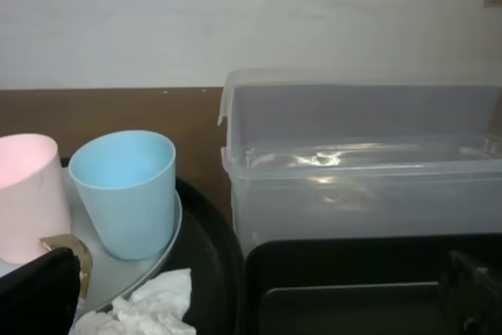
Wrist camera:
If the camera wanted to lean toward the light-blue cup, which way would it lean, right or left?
Left

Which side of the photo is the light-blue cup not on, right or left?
Right

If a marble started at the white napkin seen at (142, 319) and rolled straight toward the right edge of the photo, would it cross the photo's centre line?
Yes

